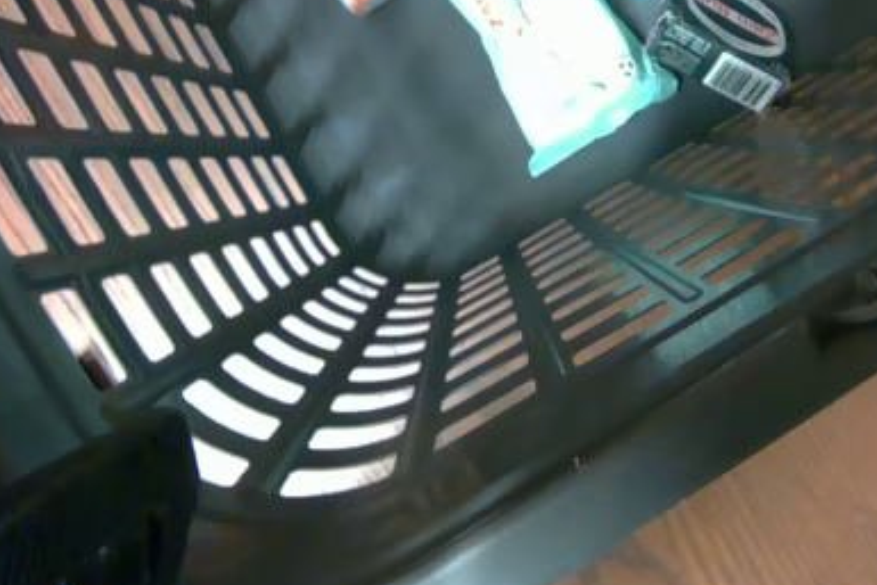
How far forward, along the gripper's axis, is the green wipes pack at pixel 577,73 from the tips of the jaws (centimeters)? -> 26.2
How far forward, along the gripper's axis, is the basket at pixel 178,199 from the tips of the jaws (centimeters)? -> 14.3
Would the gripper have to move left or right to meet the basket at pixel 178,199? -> left
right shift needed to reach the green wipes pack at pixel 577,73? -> yes
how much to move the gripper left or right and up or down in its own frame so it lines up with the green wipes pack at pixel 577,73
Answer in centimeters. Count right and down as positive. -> [1.4, 2.9]
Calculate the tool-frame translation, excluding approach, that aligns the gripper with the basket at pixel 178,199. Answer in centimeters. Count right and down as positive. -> [-11.9, 3.5]
